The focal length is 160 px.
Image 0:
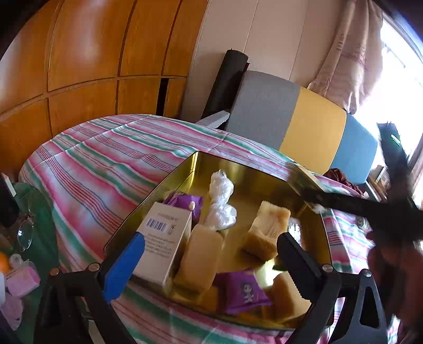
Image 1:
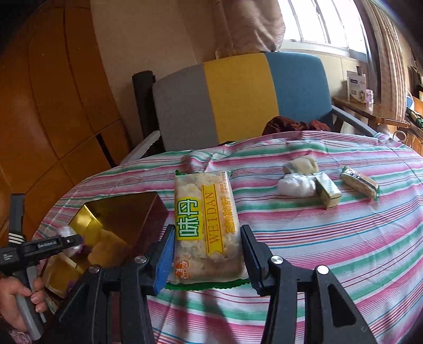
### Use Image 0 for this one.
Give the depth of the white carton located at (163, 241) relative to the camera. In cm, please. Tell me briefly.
Roughly 15.4cm from the viewpoint.

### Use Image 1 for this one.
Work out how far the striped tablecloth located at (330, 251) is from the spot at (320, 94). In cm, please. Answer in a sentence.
My estimate is 94.5cm.

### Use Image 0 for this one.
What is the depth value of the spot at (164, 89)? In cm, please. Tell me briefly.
Roughly 95.9cm.

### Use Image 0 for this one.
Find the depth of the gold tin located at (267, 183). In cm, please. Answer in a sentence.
The camera is 33.0cm from the gold tin located at (267, 183).

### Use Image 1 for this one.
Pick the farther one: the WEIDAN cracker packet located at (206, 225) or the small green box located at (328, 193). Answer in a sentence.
The small green box is farther.

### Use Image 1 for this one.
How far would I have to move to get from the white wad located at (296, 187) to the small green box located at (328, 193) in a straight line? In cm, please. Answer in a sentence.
It's about 6.0cm.

